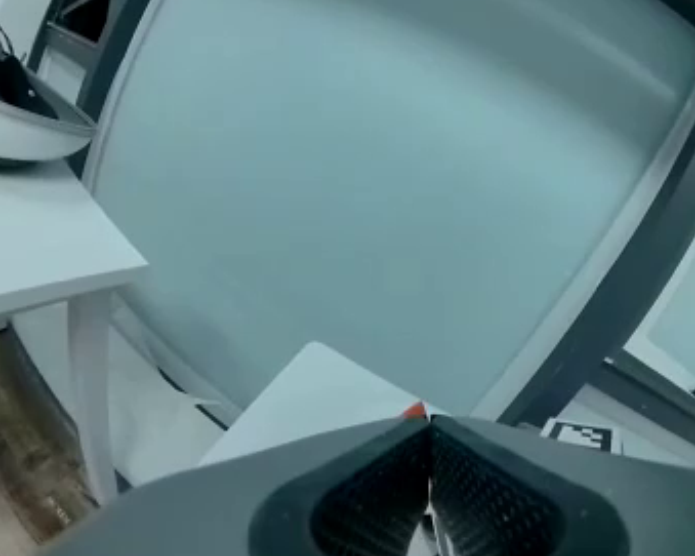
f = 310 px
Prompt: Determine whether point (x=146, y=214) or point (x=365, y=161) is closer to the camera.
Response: point (x=365, y=161)

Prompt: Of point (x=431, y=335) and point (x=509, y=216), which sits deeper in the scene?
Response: point (x=431, y=335)

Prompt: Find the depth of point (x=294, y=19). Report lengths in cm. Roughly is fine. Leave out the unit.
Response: 65

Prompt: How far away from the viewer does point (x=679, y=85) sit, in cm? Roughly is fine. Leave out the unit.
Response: 35

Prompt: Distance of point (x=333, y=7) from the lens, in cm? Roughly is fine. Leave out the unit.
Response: 61

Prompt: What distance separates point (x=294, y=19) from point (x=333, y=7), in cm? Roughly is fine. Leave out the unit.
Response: 11

